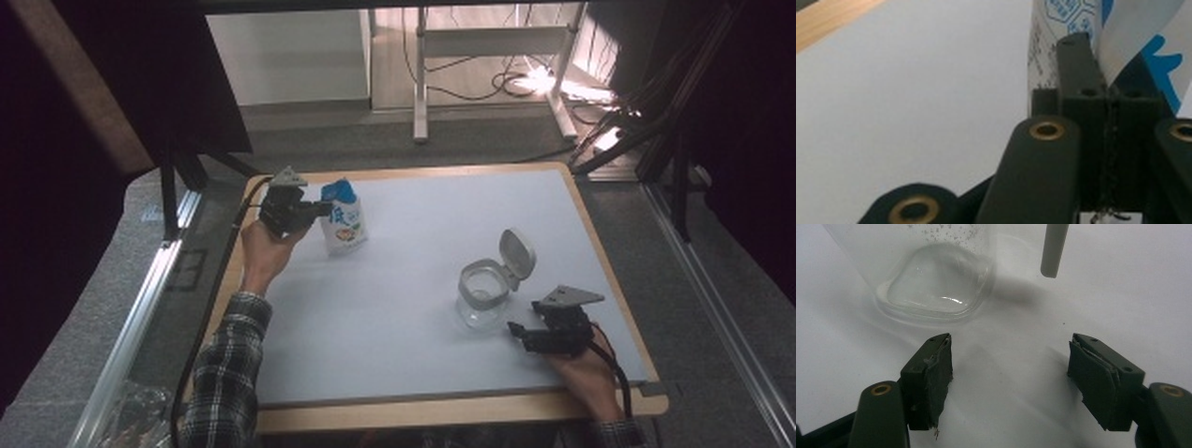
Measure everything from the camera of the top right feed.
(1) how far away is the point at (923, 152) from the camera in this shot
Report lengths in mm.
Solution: 233
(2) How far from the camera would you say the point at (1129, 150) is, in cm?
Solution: 9
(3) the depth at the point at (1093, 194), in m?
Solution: 0.09
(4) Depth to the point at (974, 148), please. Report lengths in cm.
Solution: 23
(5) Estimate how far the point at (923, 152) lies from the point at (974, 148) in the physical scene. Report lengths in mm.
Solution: 27
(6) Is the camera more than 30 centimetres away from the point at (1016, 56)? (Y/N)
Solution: N
